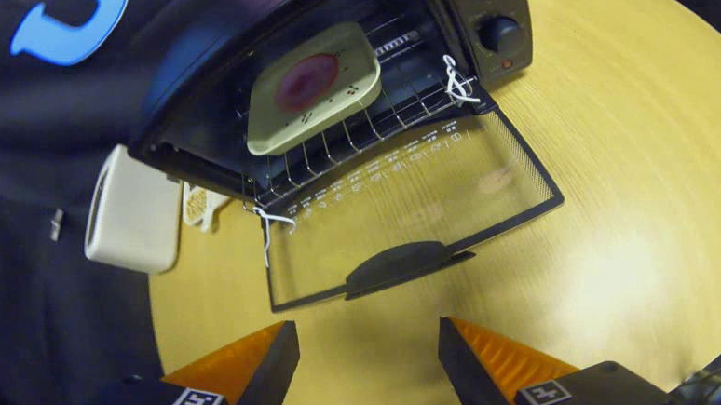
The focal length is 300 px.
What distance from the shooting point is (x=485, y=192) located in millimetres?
254

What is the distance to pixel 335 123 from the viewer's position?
27.1 cm

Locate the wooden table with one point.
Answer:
(643, 138)

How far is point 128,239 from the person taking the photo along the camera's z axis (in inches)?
15.30

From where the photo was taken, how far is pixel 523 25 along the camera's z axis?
0.181 meters

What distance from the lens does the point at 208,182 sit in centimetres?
27.8

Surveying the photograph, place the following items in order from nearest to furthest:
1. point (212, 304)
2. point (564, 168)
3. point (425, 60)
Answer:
1. point (564, 168)
2. point (425, 60)
3. point (212, 304)

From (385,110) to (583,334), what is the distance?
287 mm

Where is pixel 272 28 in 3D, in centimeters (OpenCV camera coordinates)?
(-5.4, -12.3, 15.4)

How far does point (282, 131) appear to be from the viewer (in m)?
0.266

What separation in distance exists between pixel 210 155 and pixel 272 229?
14.8 cm

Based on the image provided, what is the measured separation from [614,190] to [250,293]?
0.432 metres

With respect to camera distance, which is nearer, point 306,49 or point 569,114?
point 569,114

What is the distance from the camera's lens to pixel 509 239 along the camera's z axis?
234 millimetres

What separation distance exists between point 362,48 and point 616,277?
32.1cm

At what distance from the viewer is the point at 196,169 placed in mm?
264

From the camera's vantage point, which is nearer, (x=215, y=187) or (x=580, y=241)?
(x=580, y=241)

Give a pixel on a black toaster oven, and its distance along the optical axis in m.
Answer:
[353,34], 0.269 m

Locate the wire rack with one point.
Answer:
(373, 123)

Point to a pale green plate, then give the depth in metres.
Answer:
[315, 88], 0.270 metres

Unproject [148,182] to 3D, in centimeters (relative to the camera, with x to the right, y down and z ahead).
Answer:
(-37.0, -4.0, 44.1)
